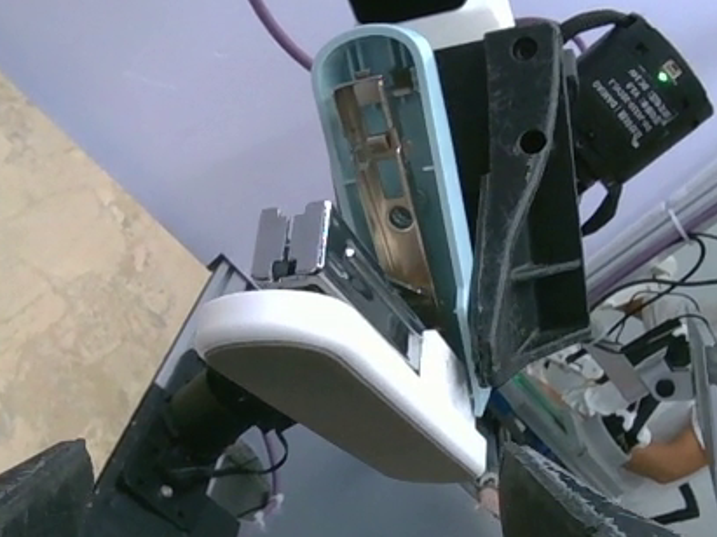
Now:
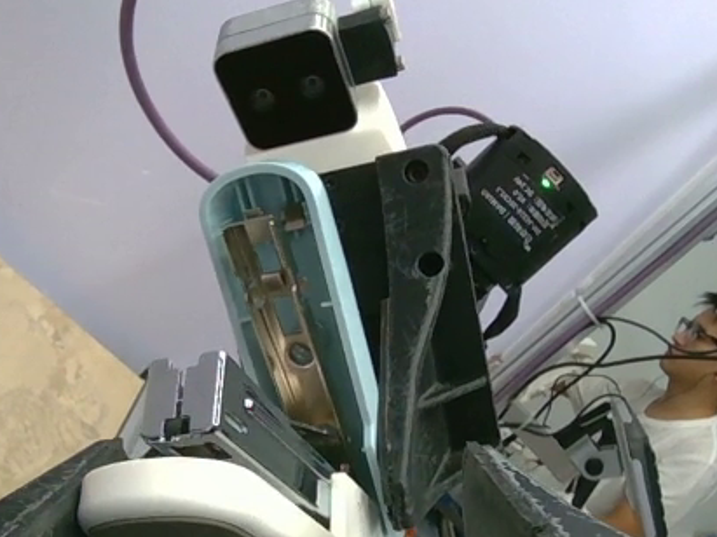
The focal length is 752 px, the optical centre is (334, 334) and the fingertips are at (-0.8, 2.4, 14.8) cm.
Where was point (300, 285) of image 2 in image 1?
[405, 148]
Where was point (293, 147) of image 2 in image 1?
[400, 27]
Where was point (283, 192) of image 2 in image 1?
[392, 56]
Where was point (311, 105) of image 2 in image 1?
out of view
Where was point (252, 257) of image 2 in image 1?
[359, 118]
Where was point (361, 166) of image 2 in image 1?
[469, 44]
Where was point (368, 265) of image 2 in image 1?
[470, 145]
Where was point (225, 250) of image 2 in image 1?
[335, 110]
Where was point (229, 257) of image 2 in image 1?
[338, 117]
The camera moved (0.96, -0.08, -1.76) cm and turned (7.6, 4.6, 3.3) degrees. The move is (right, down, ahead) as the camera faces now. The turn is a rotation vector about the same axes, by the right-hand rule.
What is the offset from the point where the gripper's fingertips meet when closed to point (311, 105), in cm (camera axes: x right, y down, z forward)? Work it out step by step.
Match in image 1: out of view, so can't triangulate
Depth by eye ≈ 26.0 cm
Right of the camera = (x - centre x) * depth / focal length = (311 - 334) * 26.0 / 752 = -0.8 cm
Down from the camera = (y - centre y) * depth / focal length = (105 - 334) * 26.0 / 752 = -7.9 cm
Offset = (right, down, depth) - fingertips = (-0.8, -7.9, 26.0) - (-0.8, 2.4, 14.8) = (0.0, -10.3, 11.2) cm
If I closed now, would that point be between the fingertips? no
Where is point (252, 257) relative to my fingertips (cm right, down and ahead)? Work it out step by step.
Match in image 1: (359, 118)
Lens distortion: small
Without the rotation = (359, 118) rotated by (-7.6, -4.6, -3.3) degrees = (289, 223)
Shift in x = 289 - 252 = 37 px
Pixels from centre = 289 - 334 = -45 px
Depth = (focal length * move right - pixels from centre * move ahead) / shift = (752 * 0.96 - (-45) * (-1.76)) / 37 = (721.92 - 79.2) / 37 = 642.72 / 37 = 17.4 cm
Right of the camera = (x - centre x) * depth / focal length = (252 - 334) * 17.4 / 752 = -1.9 cm
Down from the camera = (y - centre y) * depth / focal length = (257 - 334) * 17.4 / 752 = -1.8 cm
Offset = (right, down, depth) - fingertips = (-1.9, -1.8, 17.4) - (-0.8, 2.4, 14.8) = (-1.1, -4.2, 2.6) cm
If I closed now, would that point be between the fingertips? no
